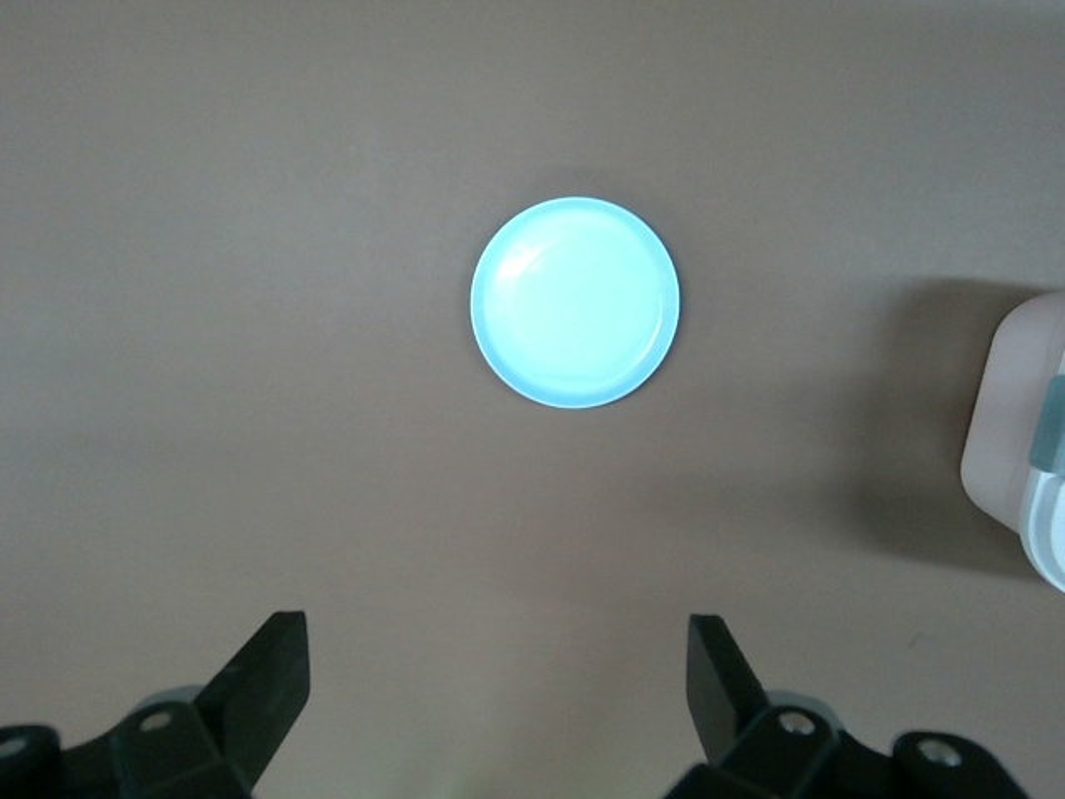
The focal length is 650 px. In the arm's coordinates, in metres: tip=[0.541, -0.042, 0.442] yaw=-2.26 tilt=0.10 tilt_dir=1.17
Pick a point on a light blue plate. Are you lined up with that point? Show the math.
Light blue plate: pixel (574, 295)
Spot straight below the gripper: (572, 417)
Gap right in the image ≈ 0.004 m
Gap up in the image ≈ 0.113 m
Image right, in the arm's axes = (cos(yaw), sin(yaw)) = (cos(-2.26), sin(-2.26)) = (-0.636, -0.772)
Image up, in the arm's axes = (-sin(yaw), cos(yaw)) = (0.772, -0.636)
Move = gap right × image right + gap up × image up = 0.004 × (-0.636, -0.772) + 0.113 × (0.772, -0.636) = (0.085, -0.075) m
Target = tip + move = (0.541, -0.042) + (0.085, -0.075) = (0.626, -0.117) m
Length of the move = √(0.085² + (-0.075)²) = 0.113 m
Lined up (within 0.02 m)? 0.113 ≥ 0.02, so no
